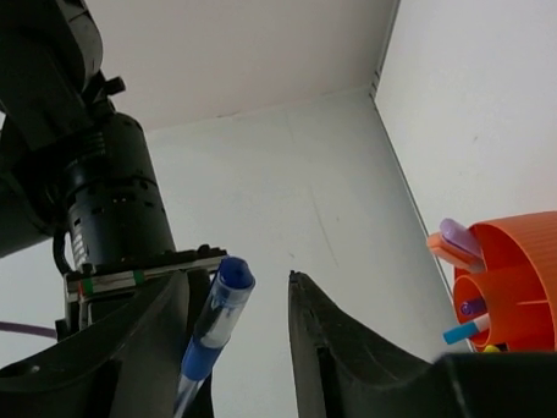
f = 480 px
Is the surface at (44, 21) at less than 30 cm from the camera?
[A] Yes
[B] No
A
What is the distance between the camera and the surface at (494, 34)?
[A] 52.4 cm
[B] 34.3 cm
A
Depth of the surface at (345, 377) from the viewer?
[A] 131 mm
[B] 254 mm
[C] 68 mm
C
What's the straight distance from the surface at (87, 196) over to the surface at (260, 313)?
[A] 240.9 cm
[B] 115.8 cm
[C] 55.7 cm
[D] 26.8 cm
C
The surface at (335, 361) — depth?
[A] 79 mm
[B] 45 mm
A
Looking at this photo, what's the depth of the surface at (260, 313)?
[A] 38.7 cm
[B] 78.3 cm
B
